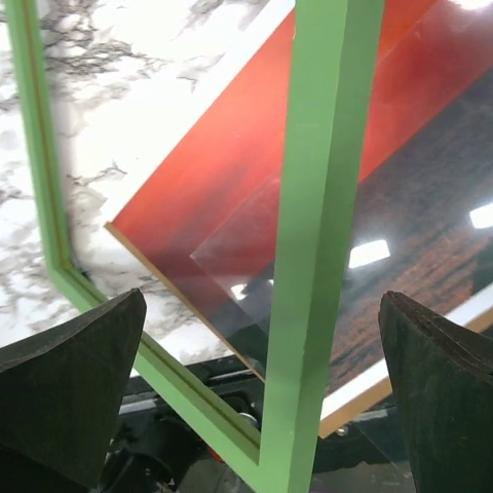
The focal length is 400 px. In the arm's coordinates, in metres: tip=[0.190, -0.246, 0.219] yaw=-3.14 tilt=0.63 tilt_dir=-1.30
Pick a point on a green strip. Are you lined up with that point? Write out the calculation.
Green strip: pixel (336, 40)
Where the gripper would land, going straight down: (272, 287)
Error right in the picture: about 0.024 m
Error up in the picture: about 0.087 m
Picture right, in the arm's axes = (cos(yaw), sin(yaw)) = (cos(-3.14), sin(-3.14)) = (-1.000, -0.002)
Picture up, in the arm's axes = (-sin(yaw), cos(yaw)) = (0.002, -1.000)
Move = error right * picture right + error up * picture up = 0.024 * (-1.000, -0.002) + 0.087 * (0.002, -1.000) = (-0.024, -0.087) m
New position = tip + move = (0.190, -0.246) + (-0.024, -0.087) = (0.166, -0.333) m
Length of the move = sqrt((-0.024)^2 + (-0.087)^2) = 0.090 m
Lined up (within 0.02 m)? 0.090 >= 0.02, so no
